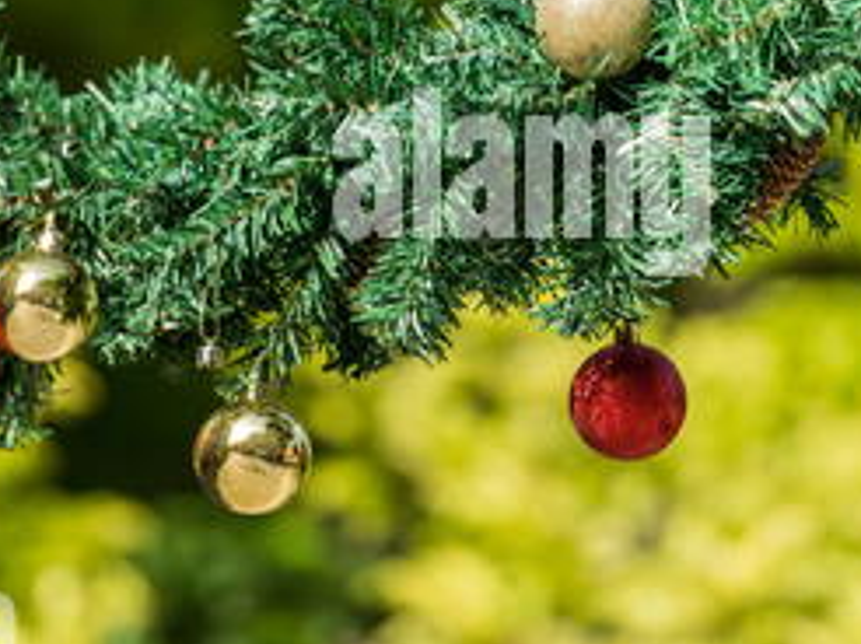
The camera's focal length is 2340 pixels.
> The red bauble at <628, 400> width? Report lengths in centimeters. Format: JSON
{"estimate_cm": 5.9}
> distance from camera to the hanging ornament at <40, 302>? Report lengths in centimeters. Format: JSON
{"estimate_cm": 117.1}
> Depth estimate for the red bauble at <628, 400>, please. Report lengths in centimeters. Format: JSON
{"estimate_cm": 121.9}
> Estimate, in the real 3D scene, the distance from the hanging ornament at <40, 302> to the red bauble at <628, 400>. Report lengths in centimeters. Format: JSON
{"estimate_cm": 30.4}
